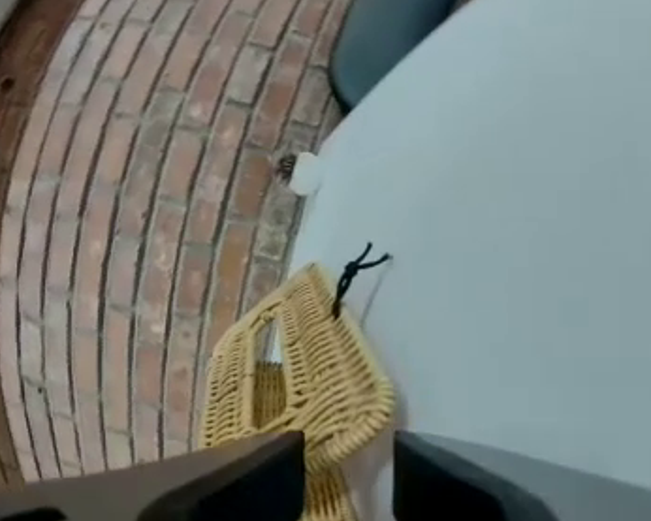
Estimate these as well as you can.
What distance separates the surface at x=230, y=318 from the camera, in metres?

0.464 metres

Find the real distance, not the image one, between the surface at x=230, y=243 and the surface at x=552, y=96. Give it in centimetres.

44.7 centimetres

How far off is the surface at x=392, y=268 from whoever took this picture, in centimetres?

17.0 centimetres

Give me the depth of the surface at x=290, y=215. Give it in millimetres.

482 millimetres

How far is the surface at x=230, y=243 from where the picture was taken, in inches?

18.1 inches

